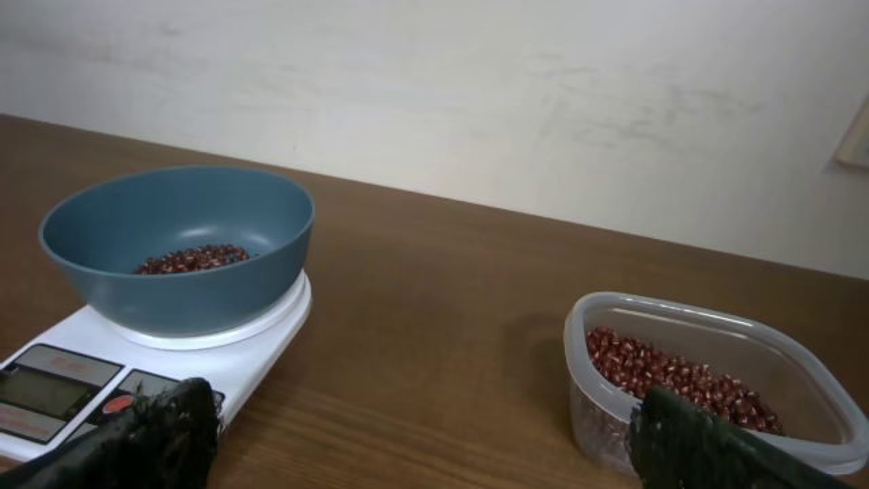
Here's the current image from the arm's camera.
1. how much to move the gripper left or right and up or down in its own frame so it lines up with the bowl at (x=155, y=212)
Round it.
Left by 23 cm, then down by 6 cm
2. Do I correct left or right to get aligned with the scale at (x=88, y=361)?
Left
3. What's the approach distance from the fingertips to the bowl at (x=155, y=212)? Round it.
Around 26 cm
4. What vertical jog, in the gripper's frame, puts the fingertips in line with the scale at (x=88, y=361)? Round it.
Down by 12 cm
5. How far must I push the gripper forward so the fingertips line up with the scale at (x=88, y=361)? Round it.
Around 15 cm
